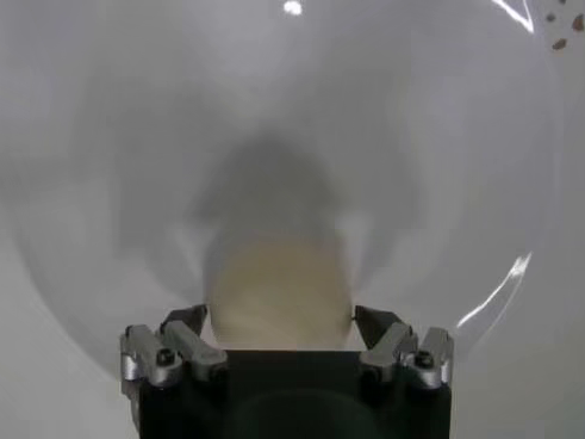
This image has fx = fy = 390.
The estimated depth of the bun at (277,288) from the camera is 227mm.
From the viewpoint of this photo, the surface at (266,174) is 236mm away.
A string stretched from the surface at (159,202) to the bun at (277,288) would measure 86mm.
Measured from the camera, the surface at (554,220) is 274mm away.
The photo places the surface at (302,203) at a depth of 242mm.
